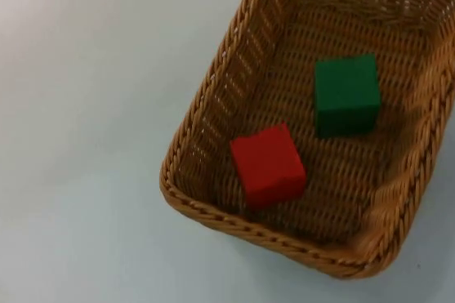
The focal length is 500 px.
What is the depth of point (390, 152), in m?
0.43
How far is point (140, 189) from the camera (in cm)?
47.5
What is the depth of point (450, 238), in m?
0.42
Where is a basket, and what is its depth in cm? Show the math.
Position in the image: (194, 131)
Endpoints: (212, 63), (437, 152)
Apparent span = sqrt((437 - 212)^2 + (152 - 63)^2) = 242 px
Physical span ≈ 19.6 cm
Distance from the camera = focal length * physical span / apparent span = 500 * 19.6 / 242 = 40.5 cm
